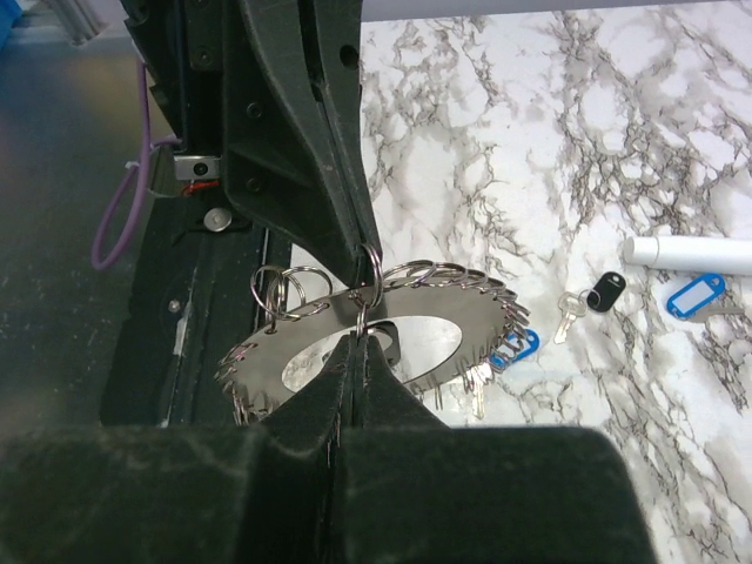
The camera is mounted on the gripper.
- Which way is the blue tag at 709,287 from the fingertips, left or right, and how far?
- About 290 millimetres to the right, I think.
- For this image, determine the depth of the blue tag at 709,287.
- Roughly 391 millimetres.
- How big is the sideways gap from the hand to the black tag at 612,282, and which way?
- Maybe 223 millimetres to the right.
- How far must I push the gripper forward so the fingertips line up with the black tag at 612,282?
- Still 191 millimetres.
